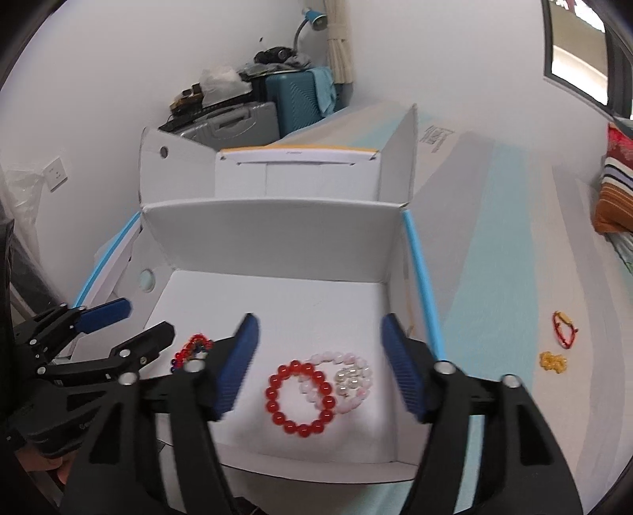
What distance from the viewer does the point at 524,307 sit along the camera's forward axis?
26.4 centimetres

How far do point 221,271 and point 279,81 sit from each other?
2.809 ft

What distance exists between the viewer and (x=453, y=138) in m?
0.775

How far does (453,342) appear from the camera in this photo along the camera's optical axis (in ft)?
0.794

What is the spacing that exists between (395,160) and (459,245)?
18.6cm

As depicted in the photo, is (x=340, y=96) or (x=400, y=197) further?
(x=340, y=96)

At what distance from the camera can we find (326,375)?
0.746 ft

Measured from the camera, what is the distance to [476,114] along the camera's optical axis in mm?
802

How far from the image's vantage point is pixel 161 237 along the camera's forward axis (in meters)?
0.288

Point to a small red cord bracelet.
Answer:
(563,329)

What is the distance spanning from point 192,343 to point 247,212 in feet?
0.524

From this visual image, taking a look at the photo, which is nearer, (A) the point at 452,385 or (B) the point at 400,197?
(A) the point at 452,385

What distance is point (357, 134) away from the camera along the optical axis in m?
0.787

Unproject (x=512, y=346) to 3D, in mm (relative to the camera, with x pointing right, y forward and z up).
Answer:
(240, 224, -113)

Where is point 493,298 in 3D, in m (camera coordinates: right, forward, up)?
(0.244, 0.282, -0.058)

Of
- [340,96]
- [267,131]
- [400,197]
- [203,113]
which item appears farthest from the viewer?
[340,96]

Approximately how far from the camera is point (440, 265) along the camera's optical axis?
13.18 inches

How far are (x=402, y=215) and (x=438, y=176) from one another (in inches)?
17.82
